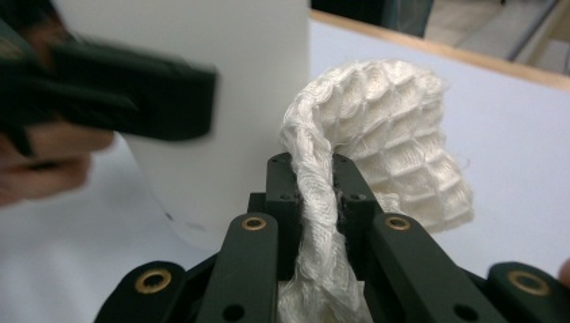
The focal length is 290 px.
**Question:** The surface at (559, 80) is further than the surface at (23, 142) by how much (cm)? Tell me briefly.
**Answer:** Around 24.8 centimeters deeper.

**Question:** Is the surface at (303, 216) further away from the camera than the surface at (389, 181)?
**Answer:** No

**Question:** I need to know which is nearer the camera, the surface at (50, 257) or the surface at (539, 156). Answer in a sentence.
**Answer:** The surface at (50, 257) is in front.

